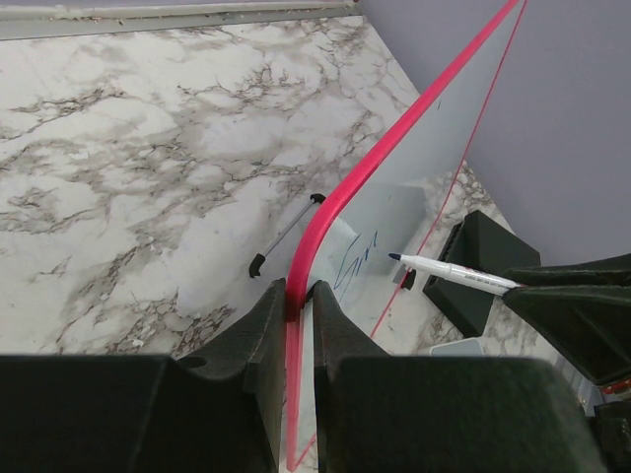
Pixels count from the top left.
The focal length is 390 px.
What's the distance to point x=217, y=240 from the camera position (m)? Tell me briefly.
About 0.389 m from the camera.
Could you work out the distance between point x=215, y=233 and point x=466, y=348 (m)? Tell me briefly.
0.356 m or so.
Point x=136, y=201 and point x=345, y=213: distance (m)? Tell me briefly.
About 0.287 m.
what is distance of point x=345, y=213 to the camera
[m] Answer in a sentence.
I'd estimate 0.138 m.
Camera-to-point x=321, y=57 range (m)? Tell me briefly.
Depth: 0.607 m.
